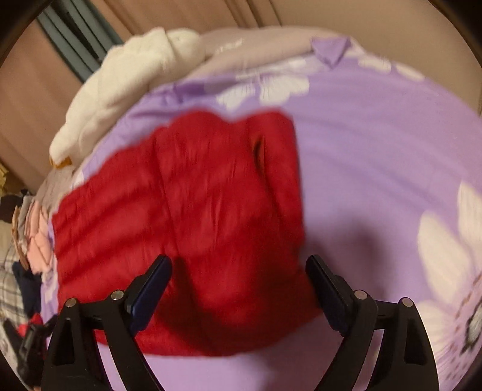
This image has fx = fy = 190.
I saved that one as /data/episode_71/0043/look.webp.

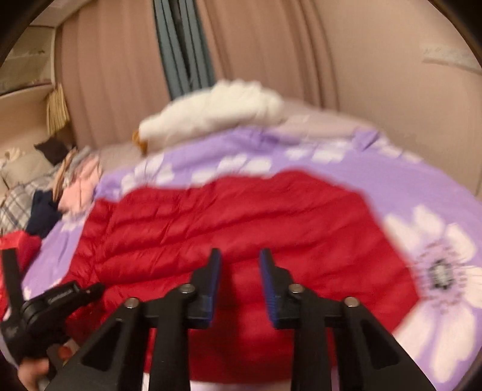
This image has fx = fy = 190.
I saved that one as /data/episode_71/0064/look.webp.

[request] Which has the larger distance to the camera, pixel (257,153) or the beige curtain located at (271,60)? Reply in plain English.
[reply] The beige curtain located at (271,60), it's more distant.
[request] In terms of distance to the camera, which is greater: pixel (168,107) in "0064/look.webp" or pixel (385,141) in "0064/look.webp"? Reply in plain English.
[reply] Pixel (168,107) in "0064/look.webp" is deeper.
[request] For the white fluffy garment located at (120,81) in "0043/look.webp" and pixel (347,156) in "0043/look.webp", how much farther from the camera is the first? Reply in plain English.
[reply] 5.1in farther.
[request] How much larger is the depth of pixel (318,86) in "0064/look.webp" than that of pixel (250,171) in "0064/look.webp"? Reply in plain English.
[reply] Just about 26.4in.
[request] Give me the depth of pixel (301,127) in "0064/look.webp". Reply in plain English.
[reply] Estimated at 20.7in.
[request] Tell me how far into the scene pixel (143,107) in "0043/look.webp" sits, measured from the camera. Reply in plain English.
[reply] Roughly 12.1in from the viewpoint.
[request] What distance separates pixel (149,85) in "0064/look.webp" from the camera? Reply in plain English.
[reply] It's about 40.5in away.
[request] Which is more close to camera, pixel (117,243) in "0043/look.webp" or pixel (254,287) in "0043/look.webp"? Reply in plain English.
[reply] Pixel (254,287) in "0043/look.webp" is closer.
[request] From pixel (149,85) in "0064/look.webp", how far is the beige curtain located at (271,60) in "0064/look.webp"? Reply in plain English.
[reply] Close to 35.4in.
